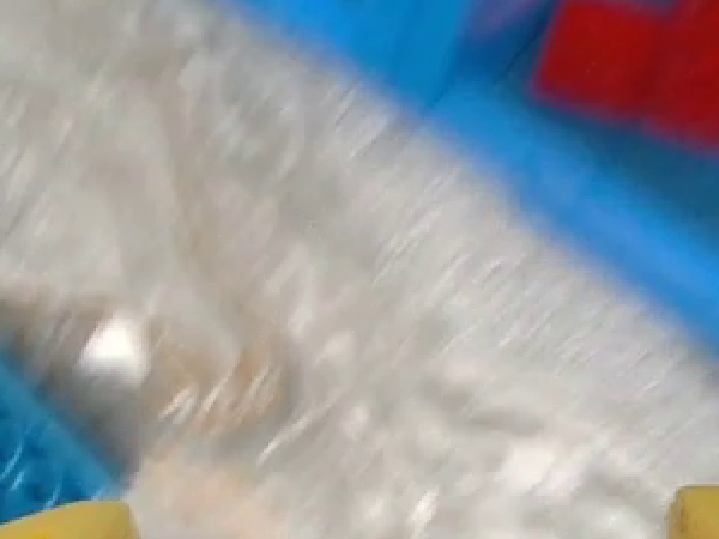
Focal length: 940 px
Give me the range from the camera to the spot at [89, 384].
Roughly 294 millimeters

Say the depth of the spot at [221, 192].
Roughly 296 millimeters

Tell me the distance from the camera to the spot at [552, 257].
Roughly 281 millimeters

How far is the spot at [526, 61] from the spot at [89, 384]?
Roughly 166 millimeters

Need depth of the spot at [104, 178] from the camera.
Roughly 301 millimeters

